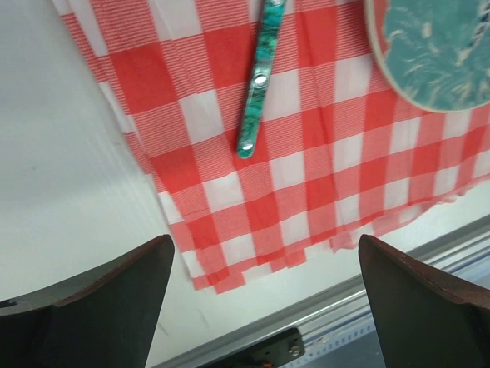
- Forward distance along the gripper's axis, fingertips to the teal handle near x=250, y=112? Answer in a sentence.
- Ignoring sideways offset, the teal handle near x=250, y=112 is ahead of the fingertips along the tool axis by 11 cm.
